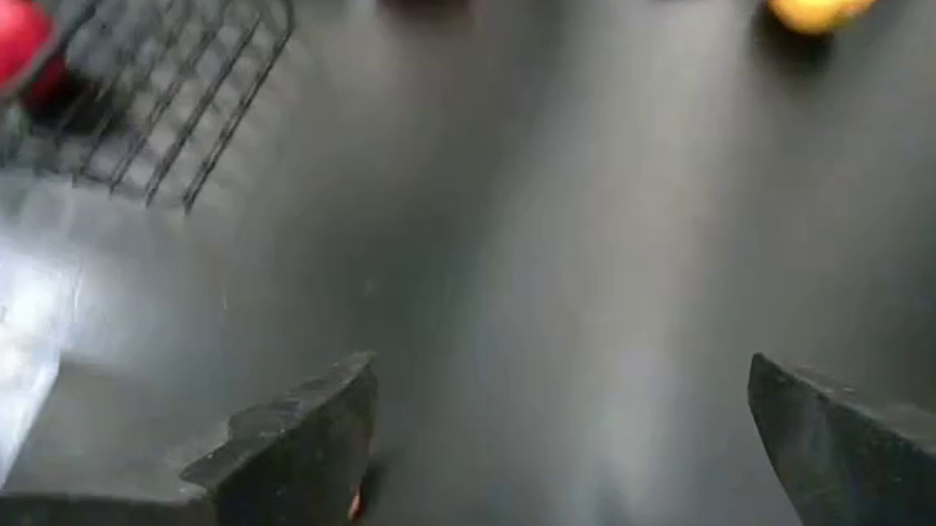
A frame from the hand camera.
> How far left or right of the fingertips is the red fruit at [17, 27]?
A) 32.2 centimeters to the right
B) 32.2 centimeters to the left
B
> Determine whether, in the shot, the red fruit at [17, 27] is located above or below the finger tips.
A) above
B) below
A
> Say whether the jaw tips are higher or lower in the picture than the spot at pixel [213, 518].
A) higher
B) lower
A
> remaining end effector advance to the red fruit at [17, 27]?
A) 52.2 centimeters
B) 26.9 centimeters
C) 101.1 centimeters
B
